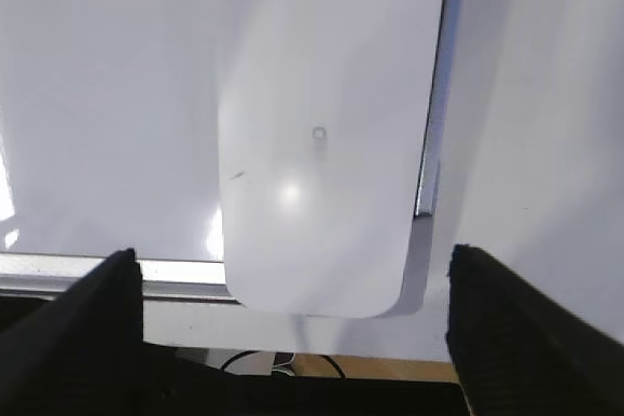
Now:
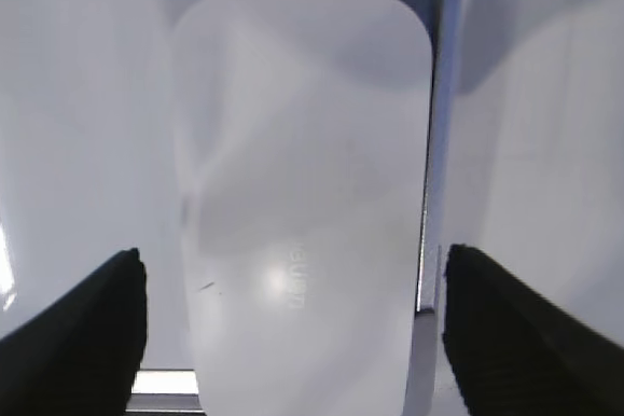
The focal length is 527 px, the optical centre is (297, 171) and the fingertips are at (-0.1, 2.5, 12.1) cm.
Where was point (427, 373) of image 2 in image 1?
[420, 271]
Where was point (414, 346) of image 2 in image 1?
[411, 244]
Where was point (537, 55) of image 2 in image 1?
out of view
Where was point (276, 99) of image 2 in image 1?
[304, 7]
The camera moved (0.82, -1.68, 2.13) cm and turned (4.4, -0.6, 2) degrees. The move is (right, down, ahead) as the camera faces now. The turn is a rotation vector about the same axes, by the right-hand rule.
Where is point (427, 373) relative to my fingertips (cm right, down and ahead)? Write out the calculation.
In image 1: (420, 271)
Lens distortion: small
Corrected for the turn = (420, 271) rotated by (-4.4, 0.6, -2) degrees = (432, 309)
Parallax in y = 309 - 373 = -64 px
Pixels from centre = 309 - 171 = 138 px
Depth = (focal length * move down - pixels from centre * move ahead) / parallax = (527 * (-1.68) - 138 * 2.13) / (-64) = (-885.36 - 293.94) / (-64) = -1179.3 / (-64) = 18.4 cm
Right of the camera = (x - centre x) * depth / focal length = (427 - 297) * 18.4 / 527 = 4.5 cm
Down from the camera = (y - centre y) * depth / focal length = (373 - 171) * 18.4 / 527 = 7.1 cm
Offset = (right, down, depth) - fingertips = (4.5, 7.1, 18.4) - (-0.1, 2.5, 12.1) = (4.6, 4.6, 6.3) cm
Between the fingers? no
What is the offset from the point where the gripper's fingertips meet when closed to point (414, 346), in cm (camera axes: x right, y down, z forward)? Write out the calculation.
In image 1: (411, 244)
Lens distortion: small
Corrected for the turn = (411, 244) rotated by (-4.4, 0.6, -2) degrees = (422, 282)
Parallax in y = 282 - 346 = -64 px
Pixels from centre = 282 - 171 = 111 px
Depth = (focal length * move down - pixels from centre * move ahead) / parallax = (527 * (-1.68) - 111 * 2.13) / (-64) = (-885.36 - 236.43) / (-64) = -1121.79 / (-64) = 17.5 cm
Right of the camera = (x - centre x) * depth / focal length = (414 - 297) * 17.5 / 527 = 3.9 cm
Down from the camera = (y - centre y) * depth / focal length = (346 - 171) * 17.5 / 527 = 5.8 cm
Offset = (right, down, depth) - fingertips = (3.9, 5.8, 17.5) - (-0.1, 2.5, 12.1) = (4.0, 3.3, 5.4) cm
Between the fingers? no
